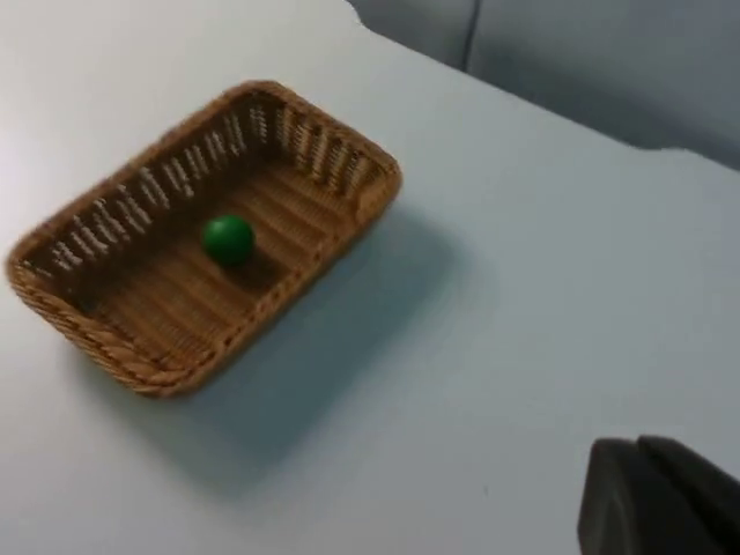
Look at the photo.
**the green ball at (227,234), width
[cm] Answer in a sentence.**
The breadth of the green ball at (227,234) is about 4.3 cm.

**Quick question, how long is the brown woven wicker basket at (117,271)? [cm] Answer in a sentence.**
Physically, the brown woven wicker basket at (117,271) is about 29.2 cm in length.

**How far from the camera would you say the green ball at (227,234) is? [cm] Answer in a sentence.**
From the lens, the green ball at (227,234) is about 59.9 cm away.

